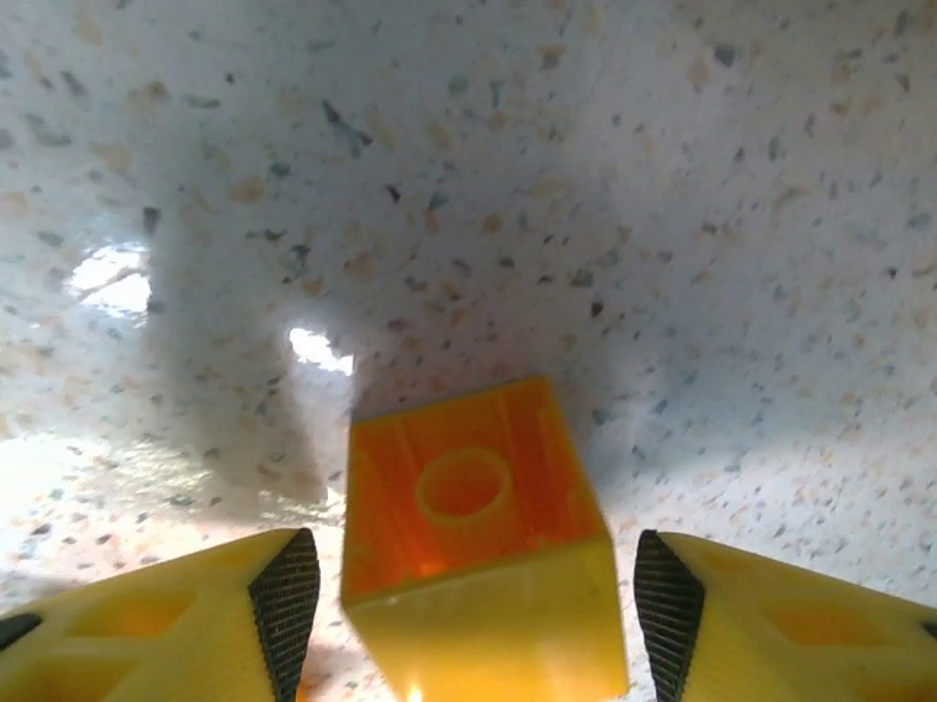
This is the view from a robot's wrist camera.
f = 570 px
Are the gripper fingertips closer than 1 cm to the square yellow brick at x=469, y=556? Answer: No
